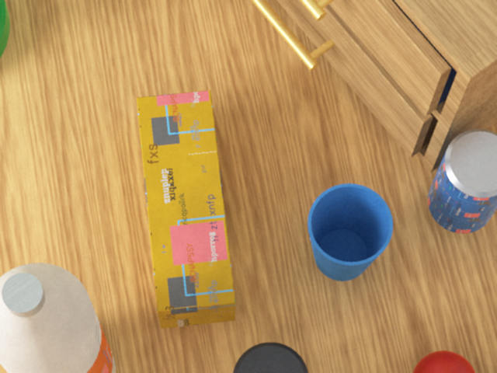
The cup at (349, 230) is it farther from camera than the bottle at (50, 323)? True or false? true
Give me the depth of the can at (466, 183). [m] ~1.24 meters
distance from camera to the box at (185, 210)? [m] ~1.29 meters
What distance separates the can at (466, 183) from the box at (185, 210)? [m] ~0.26 meters
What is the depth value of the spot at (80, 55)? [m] ~1.41 meters
